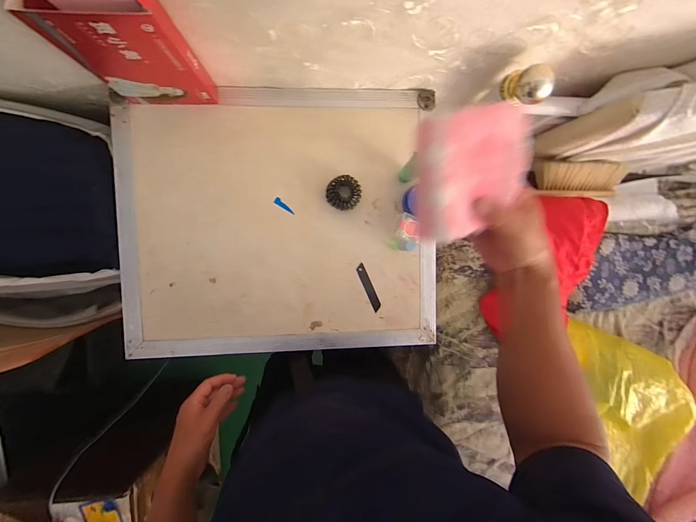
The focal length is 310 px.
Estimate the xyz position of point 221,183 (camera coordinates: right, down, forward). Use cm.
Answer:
(-23.3, -14.3, 56.5)

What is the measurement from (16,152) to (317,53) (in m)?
0.637

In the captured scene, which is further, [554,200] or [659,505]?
[659,505]

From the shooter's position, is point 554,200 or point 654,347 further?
point 654,347

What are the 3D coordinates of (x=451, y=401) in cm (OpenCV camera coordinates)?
(27.3, 37.0, 81.1)

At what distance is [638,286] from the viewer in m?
0.761

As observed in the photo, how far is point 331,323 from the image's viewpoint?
2.016 feet

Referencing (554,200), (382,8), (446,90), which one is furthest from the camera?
(554,200)

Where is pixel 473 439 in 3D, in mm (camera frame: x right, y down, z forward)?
(331, 473, 813)

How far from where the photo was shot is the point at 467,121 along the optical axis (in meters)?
0.274

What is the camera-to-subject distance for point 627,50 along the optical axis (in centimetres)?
49.1

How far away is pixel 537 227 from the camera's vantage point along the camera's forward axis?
13.30 inches

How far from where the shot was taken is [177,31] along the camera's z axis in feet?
1.352

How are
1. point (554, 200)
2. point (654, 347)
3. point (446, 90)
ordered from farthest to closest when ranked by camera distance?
point (654, 347), point (554, 200), point (446, 90)

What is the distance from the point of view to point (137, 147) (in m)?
0.554

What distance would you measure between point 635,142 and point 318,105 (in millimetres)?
604

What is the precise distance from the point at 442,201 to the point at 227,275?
17.45 inches

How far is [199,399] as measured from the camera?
0.505 metres

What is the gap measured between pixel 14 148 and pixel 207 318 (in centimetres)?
50.9

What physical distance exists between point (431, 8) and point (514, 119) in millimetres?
222

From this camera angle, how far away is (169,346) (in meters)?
0.598

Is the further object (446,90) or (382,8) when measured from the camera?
(446,90)

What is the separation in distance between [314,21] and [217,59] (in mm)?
181
